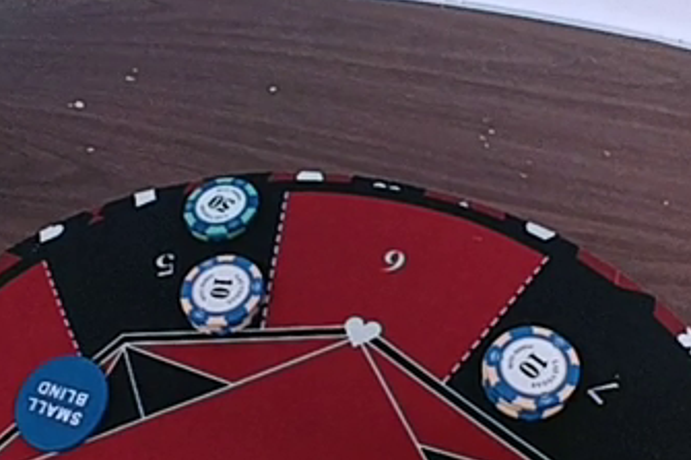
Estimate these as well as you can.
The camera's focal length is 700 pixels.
the chip at (529, 366) grasp width	42 millimeters.
the blue button camera distance	280 millimeters.
